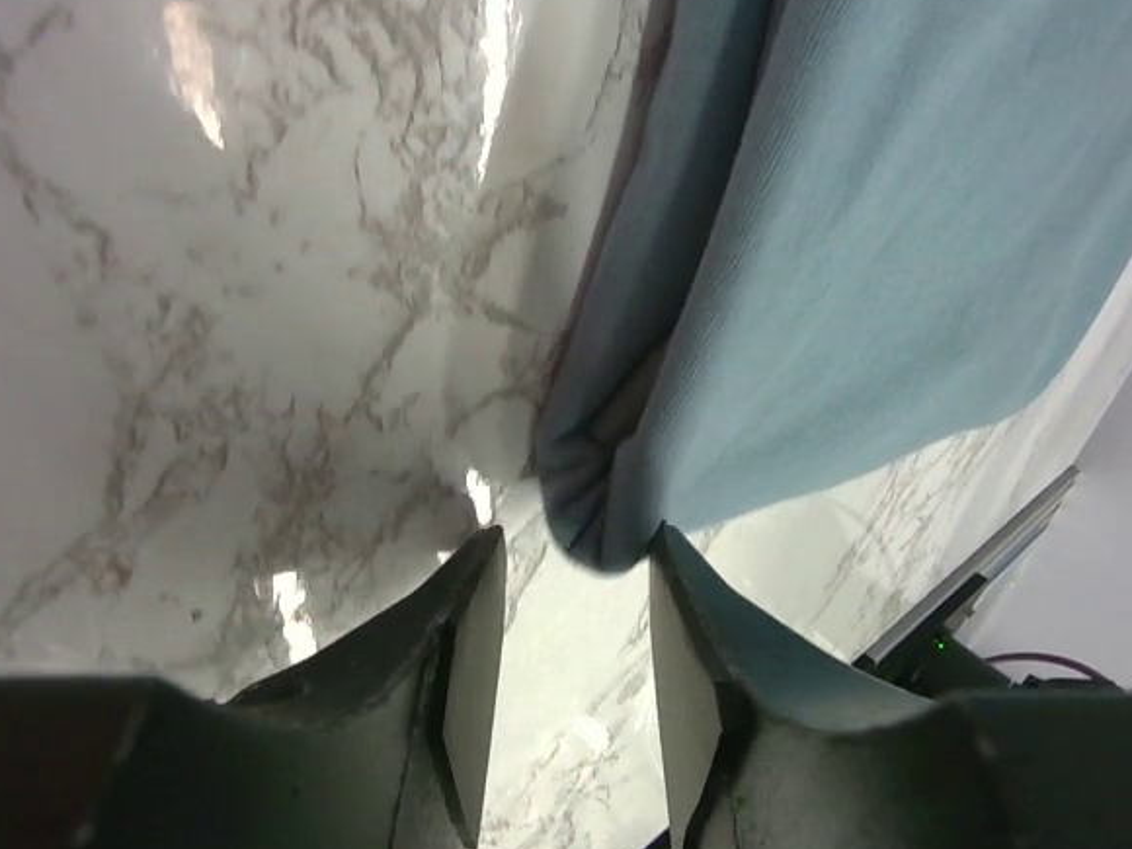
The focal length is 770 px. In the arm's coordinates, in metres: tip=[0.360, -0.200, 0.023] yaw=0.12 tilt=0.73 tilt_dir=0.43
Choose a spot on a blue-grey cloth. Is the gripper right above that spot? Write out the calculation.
Blue-grey cloth: at (896, 186)
Where the gripper would land: (546, 516)
Offset right in the picture ≈ 0.088 m
Offset up in the picture ≈ 0.049 m
Picture right, in the arm's axes = (cos(yaw), sin(yaw)) = (cos(0.12), sin(0.12)) = (0.993, 0.120)
Picture up, in the arm's axes = (-sin(yaw), cos(yaw)) = (-0.120, 0.993)
Move = offset right * picture right + offset up * picture up = 0.088 * (0.993, 0.120) + 0.049 * (-0.120, 0.993) = (0.082, 0.059) m
Target = tip + move = (0.360, -0.200) + (0.082, 0.059) = (0.442, -0.141) m
Length of the move = sqrt(0.082^2 + 0.059^2) = 0.101 m
Lined up (within 0.02 m)? 0.101 >= 0.02, so no
